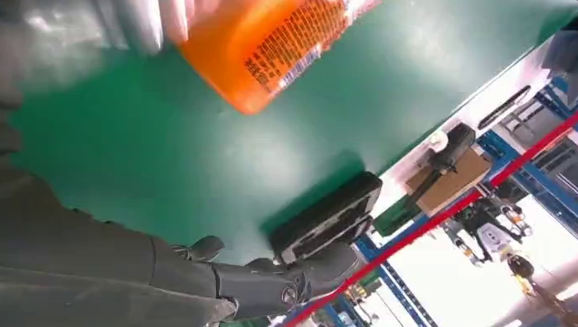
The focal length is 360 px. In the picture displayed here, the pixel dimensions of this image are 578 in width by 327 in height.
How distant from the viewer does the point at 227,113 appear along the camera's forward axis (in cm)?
31.7

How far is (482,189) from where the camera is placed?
7.060ft

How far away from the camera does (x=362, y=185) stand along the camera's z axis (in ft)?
2.27

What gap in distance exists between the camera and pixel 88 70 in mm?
202

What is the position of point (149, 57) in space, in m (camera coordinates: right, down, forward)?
(-0.088, -0.067, 0.220)

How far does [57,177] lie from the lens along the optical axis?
0.827 ft

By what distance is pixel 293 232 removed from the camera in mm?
676

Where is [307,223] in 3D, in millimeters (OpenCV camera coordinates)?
(35, 114, 676)

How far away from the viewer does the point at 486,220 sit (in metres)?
3.41

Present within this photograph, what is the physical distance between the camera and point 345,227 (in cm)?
83.4

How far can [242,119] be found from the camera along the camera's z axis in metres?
0.34

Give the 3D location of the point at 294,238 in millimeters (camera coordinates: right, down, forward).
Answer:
(10, 142, 672)
